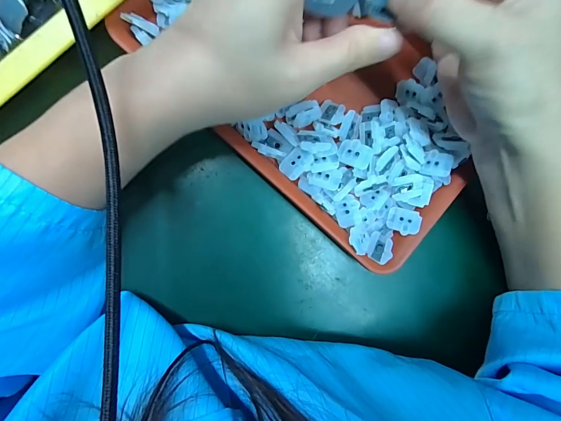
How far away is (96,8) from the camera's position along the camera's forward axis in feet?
0.571

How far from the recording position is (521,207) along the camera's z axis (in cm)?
18.0

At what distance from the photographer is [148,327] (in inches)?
7.33

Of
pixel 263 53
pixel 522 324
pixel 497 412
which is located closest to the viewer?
pixel 263 53

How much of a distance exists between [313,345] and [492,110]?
0.551 ft

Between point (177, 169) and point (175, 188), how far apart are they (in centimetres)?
1.3

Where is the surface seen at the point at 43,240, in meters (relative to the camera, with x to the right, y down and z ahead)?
(-0.110, 0.013, 0.158)

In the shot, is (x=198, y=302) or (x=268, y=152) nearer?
(x=268, y=152)

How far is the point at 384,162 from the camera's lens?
21.1 centimetres

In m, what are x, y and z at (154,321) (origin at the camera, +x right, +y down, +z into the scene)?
(-0.070, 0.061, 0.189)

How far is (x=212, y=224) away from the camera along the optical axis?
0.775 feet

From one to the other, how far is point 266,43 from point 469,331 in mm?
247

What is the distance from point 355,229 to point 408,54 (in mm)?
130

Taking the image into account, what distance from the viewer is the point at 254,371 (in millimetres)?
181

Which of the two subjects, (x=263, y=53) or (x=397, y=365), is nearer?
(x=263, y=53)

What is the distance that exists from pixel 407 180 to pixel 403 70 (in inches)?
3.18

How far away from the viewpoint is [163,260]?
8.75 inches

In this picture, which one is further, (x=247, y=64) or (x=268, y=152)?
(x=268, y=152)

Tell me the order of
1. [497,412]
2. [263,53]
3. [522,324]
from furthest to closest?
[522,324] > [497,412] > [263,53]

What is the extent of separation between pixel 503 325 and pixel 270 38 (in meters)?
0.231

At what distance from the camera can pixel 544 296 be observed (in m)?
0.198

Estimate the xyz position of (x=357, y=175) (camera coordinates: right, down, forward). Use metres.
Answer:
(0.051, -0.024, 0.215)

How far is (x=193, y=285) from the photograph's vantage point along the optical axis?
0.230m
